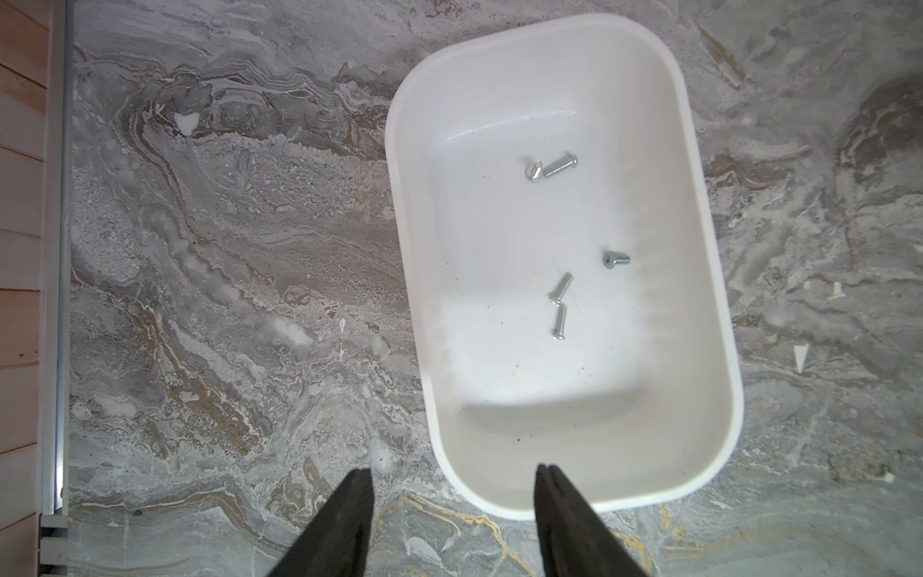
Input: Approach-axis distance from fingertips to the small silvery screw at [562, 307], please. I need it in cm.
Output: 13.6
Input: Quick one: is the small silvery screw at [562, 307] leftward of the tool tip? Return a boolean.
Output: False
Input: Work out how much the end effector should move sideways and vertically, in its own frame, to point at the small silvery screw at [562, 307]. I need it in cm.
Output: right by 7.6, down by 2.2
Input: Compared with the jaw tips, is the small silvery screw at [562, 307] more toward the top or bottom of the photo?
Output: Top
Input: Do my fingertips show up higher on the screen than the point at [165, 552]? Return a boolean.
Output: True
